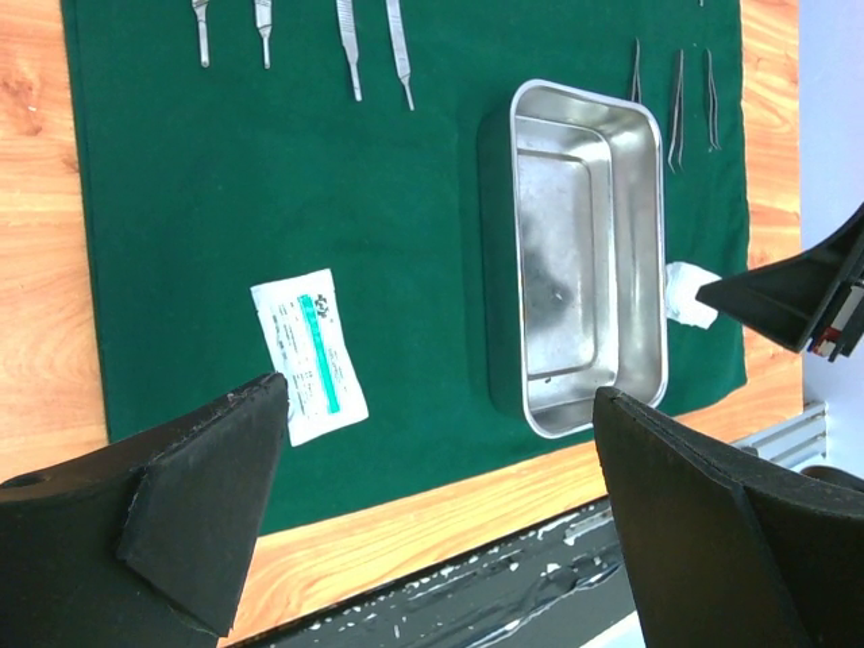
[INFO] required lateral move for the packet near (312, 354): left
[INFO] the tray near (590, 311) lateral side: right
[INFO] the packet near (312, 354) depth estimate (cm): 30.5
